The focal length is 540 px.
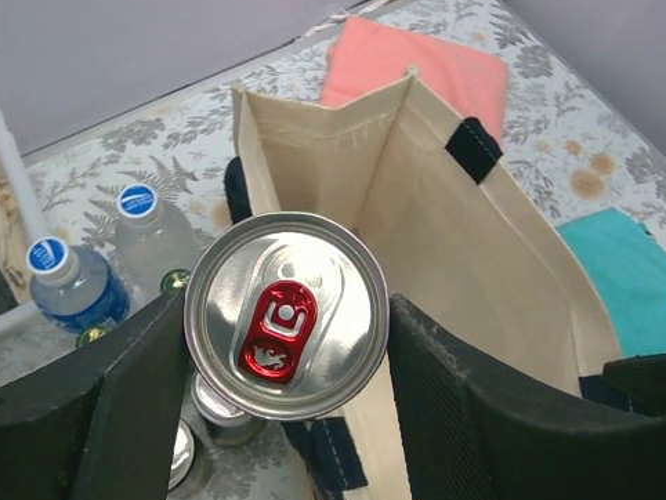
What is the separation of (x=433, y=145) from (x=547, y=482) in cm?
37.3

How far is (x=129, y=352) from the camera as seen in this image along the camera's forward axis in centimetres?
9.6

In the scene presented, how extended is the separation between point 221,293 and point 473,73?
2.133ft

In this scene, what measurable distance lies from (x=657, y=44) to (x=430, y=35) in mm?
277

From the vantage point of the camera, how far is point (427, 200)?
0.449 meters

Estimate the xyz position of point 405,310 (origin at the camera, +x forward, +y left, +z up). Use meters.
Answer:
(0.130, -0.017, -0.014)

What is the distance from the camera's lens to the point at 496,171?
37.7cm

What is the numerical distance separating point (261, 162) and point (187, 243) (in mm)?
103

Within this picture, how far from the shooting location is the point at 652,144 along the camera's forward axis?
0.747 metres

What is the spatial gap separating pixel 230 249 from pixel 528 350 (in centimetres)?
31.6

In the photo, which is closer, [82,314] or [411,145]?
[82,314]

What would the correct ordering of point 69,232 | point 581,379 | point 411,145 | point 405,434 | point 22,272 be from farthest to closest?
point 69,232 → point 22,272 → point 411,145 → point 581,379 → point 405,434

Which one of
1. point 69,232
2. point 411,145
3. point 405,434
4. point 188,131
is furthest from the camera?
point 188,131

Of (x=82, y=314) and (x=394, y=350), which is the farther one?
(x=82, y=314)

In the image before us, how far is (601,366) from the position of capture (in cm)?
33.6

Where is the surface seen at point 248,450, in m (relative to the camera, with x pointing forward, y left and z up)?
(0.512, 0.081, -0.190)

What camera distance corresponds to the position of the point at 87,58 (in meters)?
0.592

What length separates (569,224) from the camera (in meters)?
0.605

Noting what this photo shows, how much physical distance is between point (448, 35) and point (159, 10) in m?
0.400

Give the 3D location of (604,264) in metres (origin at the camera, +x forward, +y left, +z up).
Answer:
(0.588, -0.283, -0.015)

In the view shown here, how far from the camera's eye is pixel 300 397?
0.130m

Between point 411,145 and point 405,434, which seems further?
point 411,145

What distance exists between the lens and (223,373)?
130 mm
